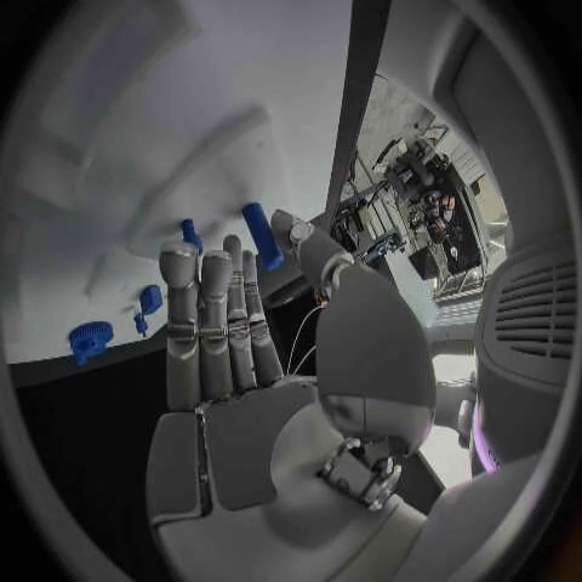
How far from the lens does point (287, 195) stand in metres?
0.147

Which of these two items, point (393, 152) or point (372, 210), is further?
point (372, 210)

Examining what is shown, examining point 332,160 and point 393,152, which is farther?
point 393,152

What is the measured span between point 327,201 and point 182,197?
183 mm

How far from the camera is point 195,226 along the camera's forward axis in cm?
10.9

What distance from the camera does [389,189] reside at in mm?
2277

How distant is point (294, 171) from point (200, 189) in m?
0.075

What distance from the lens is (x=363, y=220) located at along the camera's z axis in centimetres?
113.9

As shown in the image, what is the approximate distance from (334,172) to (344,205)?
110.4cm

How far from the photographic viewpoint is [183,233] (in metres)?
0.093

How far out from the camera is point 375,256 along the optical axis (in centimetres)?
131.0

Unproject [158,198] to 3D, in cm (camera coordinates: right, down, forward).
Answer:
(-7.5, -4.3, 7.1)

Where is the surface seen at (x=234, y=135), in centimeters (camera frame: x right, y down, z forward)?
(-2.8, -6.7, 6.9)

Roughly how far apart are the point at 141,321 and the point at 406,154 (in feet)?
8.688

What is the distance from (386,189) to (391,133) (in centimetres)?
125.9

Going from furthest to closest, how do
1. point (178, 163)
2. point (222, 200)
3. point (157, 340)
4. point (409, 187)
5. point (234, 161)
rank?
1. point (409, 187)
2. point (157, 340)
3. point (222, 200)
4. point (234, 161)
5. point (178, 163)

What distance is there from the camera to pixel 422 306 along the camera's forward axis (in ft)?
8.906

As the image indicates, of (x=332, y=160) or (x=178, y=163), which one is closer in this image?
(x=178, y=163)

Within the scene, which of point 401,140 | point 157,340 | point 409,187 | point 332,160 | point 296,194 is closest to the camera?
point 332,160

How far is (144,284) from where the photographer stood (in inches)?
4.88

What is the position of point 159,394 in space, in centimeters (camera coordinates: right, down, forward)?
(-64.3, 42.2, 60.5)

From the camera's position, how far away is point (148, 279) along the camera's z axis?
12.3cm

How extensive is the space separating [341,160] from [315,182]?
33mm
